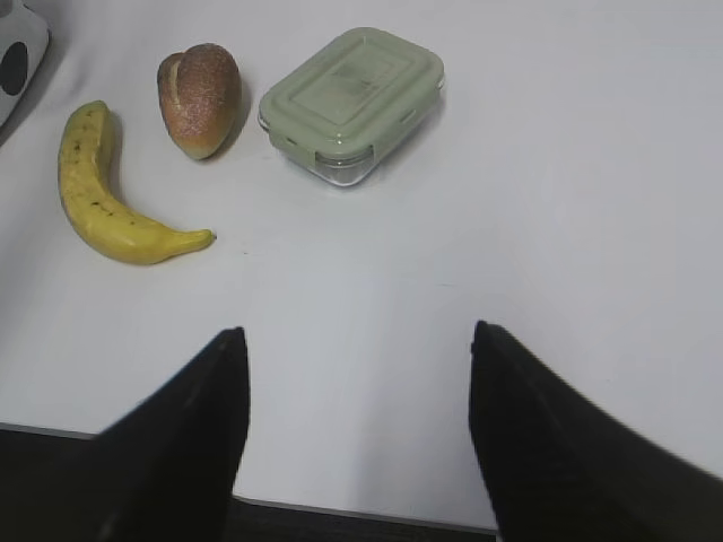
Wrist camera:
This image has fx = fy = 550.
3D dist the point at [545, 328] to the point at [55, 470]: 343 millimetres
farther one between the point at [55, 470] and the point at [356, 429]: the point at [356, 429]
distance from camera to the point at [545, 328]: 372 millimetres
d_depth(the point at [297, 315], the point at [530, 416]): 301 millimetres
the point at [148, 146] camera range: 488 millimetres
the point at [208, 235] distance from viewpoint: 417 millimetres
